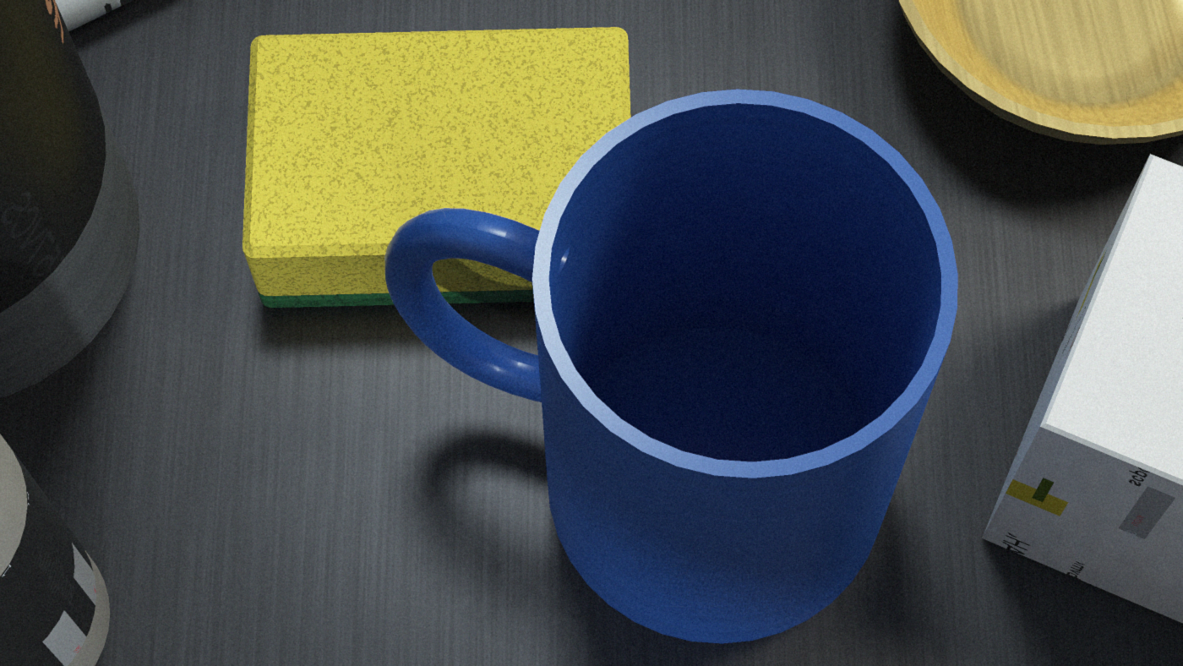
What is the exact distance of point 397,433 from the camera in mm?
518

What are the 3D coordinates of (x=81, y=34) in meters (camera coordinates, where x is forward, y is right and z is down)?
(0.559, -0.129, -0.075)

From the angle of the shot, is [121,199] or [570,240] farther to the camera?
[121,199]

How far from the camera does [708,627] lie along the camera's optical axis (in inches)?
19.14

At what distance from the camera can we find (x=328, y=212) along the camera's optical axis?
505mm

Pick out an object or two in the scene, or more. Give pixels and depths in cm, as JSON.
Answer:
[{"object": "mug", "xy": [713, 346], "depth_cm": 52.1}]

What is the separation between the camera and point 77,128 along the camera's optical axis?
18.71 inches

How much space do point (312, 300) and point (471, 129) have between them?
0.185 ft

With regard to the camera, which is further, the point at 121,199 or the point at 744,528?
the point at 121,199

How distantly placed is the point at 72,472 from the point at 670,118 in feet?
0.589

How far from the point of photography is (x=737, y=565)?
442mm

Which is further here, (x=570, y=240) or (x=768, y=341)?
(x=768, y=341)

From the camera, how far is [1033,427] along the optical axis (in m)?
0.472

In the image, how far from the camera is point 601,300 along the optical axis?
0.479 meters

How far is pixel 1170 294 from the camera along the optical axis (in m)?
0.448

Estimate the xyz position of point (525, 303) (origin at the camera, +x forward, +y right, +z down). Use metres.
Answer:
(0.530, -0.016, -0.007)

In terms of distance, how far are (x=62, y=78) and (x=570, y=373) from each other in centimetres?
13.6

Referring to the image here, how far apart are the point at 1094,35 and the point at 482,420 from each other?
7.14 inches
